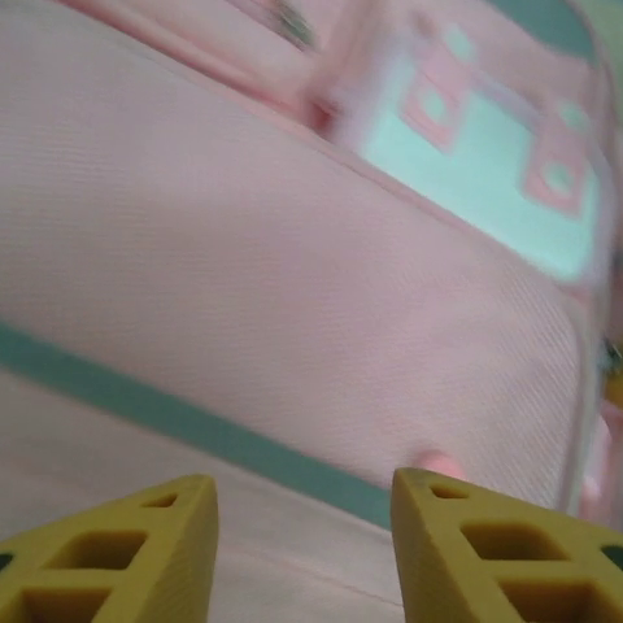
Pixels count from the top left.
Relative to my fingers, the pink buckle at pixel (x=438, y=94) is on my right.
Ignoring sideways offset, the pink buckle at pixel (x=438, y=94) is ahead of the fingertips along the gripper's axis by 146 mm.
